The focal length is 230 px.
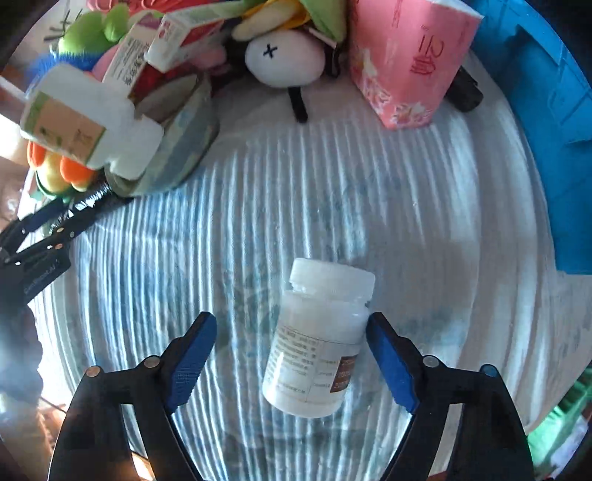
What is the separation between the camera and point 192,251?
194mm

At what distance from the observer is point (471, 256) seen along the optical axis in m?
0.169

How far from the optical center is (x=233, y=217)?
19.7cm

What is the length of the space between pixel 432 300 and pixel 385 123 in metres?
0.174

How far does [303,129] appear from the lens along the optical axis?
0.202m

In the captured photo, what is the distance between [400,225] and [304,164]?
102 mm

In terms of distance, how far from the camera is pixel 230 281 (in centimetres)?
19.0

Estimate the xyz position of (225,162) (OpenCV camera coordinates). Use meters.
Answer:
(-0.066, -0.087, 0.205)

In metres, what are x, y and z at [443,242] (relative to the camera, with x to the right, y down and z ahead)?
(0.136, -0.007, 0.175)

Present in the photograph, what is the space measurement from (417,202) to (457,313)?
0.112m

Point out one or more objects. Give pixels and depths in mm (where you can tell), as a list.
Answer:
- white screw cap (332,279)
- striped pale-blue tablecloth (296,207): 196 mm

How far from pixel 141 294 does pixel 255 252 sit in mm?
131

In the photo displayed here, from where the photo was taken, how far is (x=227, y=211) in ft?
0.653

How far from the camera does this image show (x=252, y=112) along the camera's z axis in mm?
209

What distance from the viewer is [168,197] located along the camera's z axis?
0.669 feet
